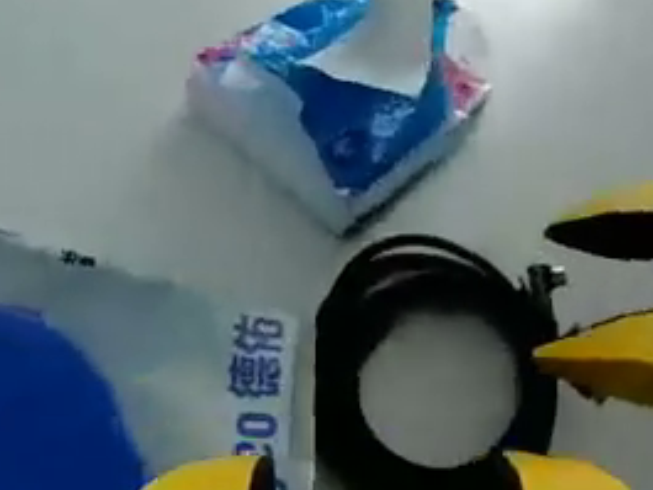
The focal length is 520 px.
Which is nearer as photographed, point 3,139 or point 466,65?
point 3,139

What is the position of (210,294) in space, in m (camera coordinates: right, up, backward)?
(-0.039, -0.017, -0.172)

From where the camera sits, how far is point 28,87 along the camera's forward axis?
8.37 inches

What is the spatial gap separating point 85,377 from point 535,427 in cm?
16.6

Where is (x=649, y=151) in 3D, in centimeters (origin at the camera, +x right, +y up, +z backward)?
(19.9, 5.7, -27.6)

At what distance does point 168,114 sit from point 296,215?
7.5cm

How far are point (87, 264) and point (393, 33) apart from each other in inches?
5.52

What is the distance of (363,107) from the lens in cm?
20.5

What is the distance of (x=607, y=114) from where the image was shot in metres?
0.282

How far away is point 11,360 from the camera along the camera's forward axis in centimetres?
14.6

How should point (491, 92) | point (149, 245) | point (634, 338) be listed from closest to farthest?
point (634, 338) < point (149, 245) < point (491, 92)

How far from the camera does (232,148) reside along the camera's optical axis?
21.8 cm

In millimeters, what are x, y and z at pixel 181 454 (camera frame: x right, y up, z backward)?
(-48, -66, -152)

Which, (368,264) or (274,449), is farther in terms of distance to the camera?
(368,264)

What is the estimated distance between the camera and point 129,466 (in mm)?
146

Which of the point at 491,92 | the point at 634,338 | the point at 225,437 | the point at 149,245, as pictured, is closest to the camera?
the point at 634,338

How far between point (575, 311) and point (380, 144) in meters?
0.120

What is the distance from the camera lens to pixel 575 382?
0.474 feet

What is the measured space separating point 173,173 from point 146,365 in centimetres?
8.1

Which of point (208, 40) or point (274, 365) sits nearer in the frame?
point (274, 365)

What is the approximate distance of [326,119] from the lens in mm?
200

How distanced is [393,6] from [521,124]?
0.108 m

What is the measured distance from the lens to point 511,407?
189mm
